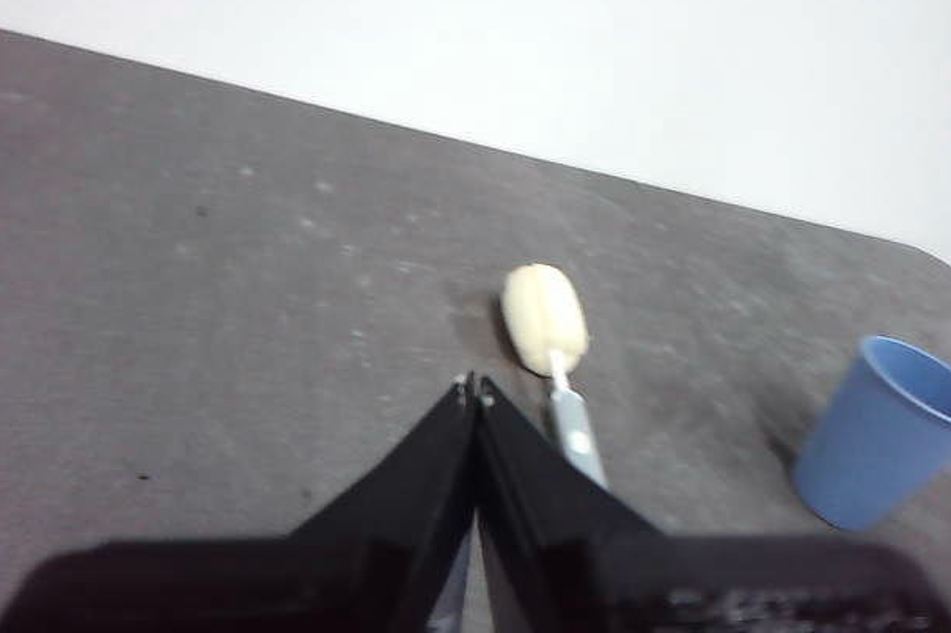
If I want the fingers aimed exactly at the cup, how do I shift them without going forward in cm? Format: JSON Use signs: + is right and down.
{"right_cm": 24.2, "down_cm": 16.9}
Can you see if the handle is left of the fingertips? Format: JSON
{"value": false}
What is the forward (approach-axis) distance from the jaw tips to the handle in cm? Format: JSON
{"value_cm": 24.5}
